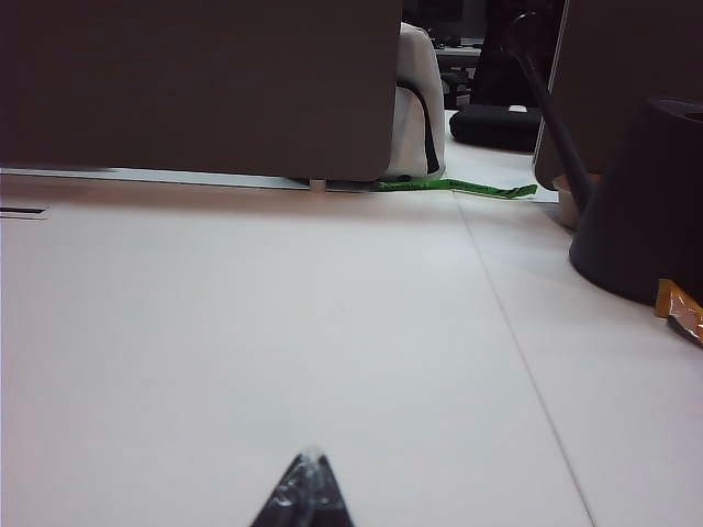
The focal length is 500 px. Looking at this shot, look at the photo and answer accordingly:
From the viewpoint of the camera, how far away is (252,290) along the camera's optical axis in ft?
1.533

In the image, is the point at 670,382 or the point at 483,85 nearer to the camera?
the point at 670,382

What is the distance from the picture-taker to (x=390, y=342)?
1.329 feet

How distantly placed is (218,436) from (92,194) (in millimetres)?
492

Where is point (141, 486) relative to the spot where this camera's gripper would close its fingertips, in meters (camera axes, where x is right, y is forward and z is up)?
(-0.110, 0.180, -0.086)

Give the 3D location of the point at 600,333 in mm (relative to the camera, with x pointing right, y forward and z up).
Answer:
(207, 429, -61)

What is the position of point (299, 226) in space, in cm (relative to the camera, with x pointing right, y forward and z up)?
(-7.1, 60.6, 4.3)

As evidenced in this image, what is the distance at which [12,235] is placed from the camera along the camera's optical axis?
54.9 centimetres

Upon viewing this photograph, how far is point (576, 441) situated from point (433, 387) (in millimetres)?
96

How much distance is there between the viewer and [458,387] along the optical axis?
0.359 m

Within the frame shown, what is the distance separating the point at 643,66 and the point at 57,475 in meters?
0.711

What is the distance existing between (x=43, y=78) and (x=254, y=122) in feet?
0.908

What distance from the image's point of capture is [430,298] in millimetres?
469

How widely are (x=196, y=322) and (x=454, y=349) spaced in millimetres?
214

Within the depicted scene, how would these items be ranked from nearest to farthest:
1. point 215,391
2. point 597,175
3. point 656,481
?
point 656,481 < point 215,391 < point 597,175

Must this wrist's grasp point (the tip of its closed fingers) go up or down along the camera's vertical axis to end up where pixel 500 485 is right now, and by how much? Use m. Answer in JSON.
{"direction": "down", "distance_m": 0.090}

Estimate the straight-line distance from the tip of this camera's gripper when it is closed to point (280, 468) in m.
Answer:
0.214

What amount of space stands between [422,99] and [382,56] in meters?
0.120

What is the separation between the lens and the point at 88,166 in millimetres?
711

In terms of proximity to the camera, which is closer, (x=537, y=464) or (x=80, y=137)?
(x=537, y=464)

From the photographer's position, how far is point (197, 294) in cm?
45.7

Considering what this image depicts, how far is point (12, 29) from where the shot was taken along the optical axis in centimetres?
62.5

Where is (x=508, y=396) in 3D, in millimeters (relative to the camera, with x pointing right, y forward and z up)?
(106, 353, -95)

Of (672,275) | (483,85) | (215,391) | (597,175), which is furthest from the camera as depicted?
(483,85)

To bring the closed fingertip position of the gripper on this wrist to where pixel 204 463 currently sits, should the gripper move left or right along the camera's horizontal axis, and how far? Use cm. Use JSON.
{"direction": "left", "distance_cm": 8.0}

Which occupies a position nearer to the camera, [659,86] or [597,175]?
[659,86]

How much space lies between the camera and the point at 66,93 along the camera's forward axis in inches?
26.06
